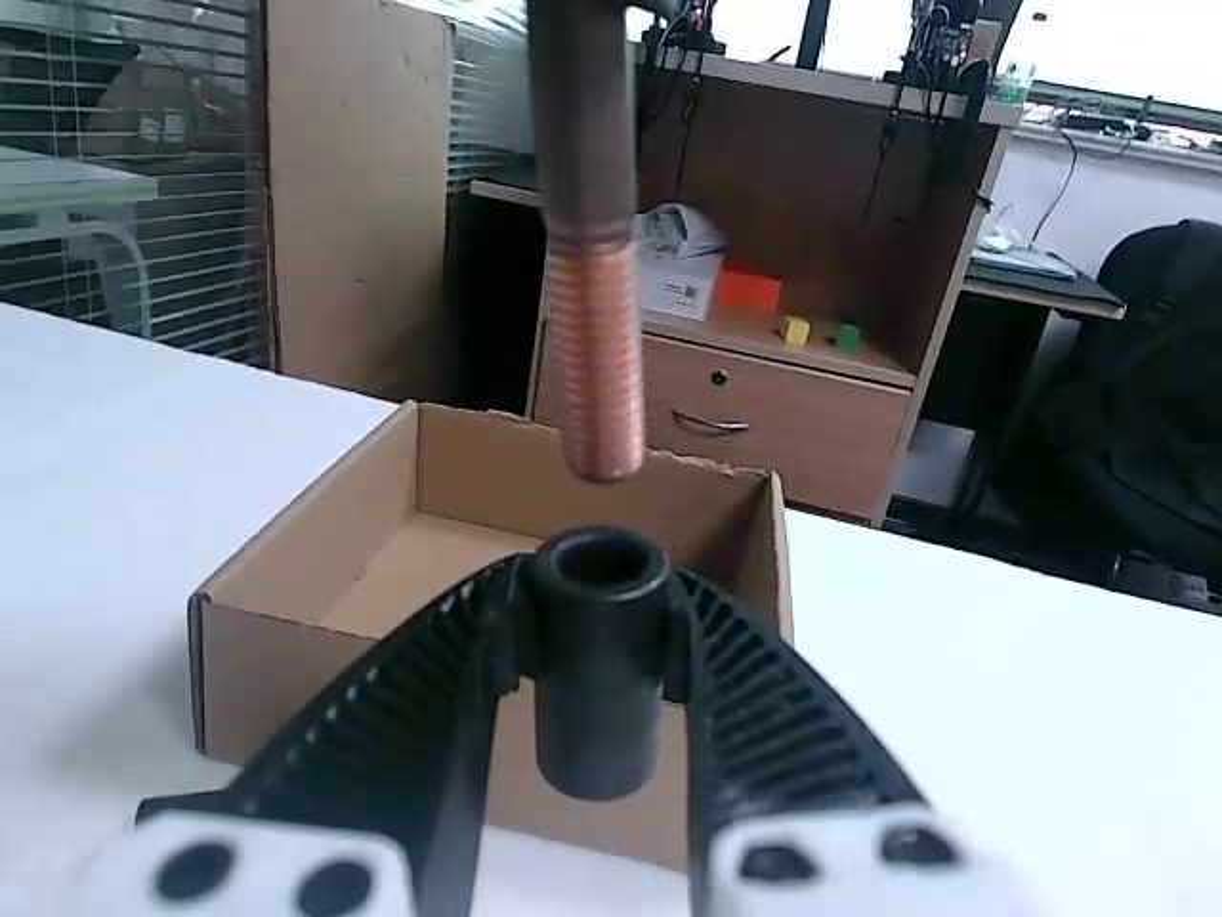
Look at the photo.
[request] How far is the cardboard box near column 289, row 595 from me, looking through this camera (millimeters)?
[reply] ~252 millimeters
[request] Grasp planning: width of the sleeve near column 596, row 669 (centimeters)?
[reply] ~1.8 centimeters
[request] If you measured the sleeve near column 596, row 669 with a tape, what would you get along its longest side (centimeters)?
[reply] ~4.1 centimeters
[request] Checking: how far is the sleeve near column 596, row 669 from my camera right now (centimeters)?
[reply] ~11.6 centimeters
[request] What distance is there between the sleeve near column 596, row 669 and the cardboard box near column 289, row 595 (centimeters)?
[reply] ~16.3 centimeters
